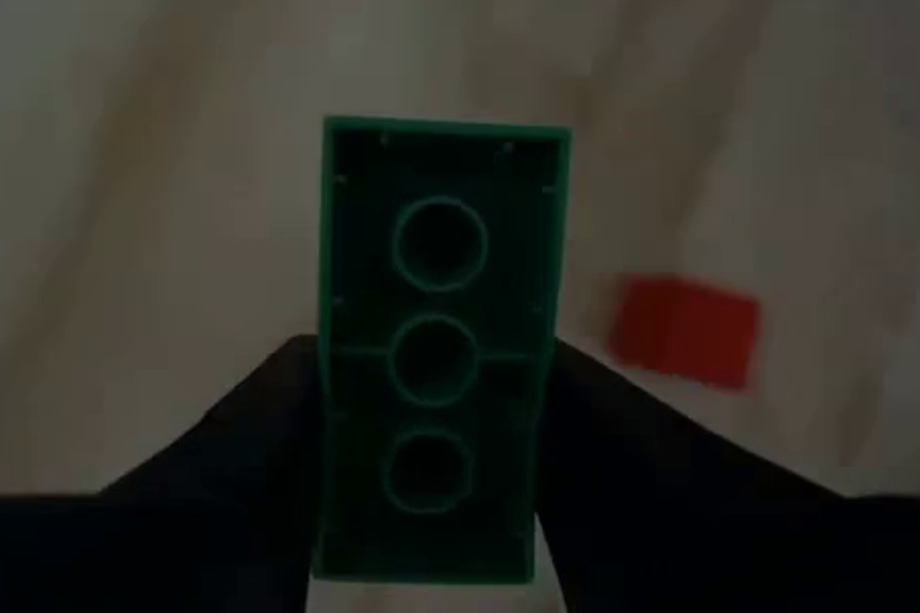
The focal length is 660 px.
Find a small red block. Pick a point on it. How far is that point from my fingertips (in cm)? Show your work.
Where the fingertips would meet: at (428, 368), depth ≈ 11.0 cm
Small red block: at (685, 321), depth ≈ 19.1 cm
Ahead = object depth - fingertip depth = 19.1 - 11.0 = 8.1 cm
Right of the fingertips ≈ 8.2 cm
Down from the fingertips ≈ 0.1 cm
Straight-line distance = sqrt(ahead^2 + right^2 + down^2) = sqrt(8.1^2 + 8.2^2 + 0.1^2) = 11.5 cm
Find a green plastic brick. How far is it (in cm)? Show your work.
Pixel: (441, 189)
Edge pixels: (320, 346), (549, 359)
Apparent size = sqrt((549 - 320)^2 + (359 - 346)^2) = 229 px
True size ≈ 3.1 cm
Distance from the camera = focal length * true size / apparent size = 660 * 3.1 / 229 = 8.9 cm
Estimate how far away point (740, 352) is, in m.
0.192
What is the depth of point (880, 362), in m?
0.231
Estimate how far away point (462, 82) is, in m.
0.213
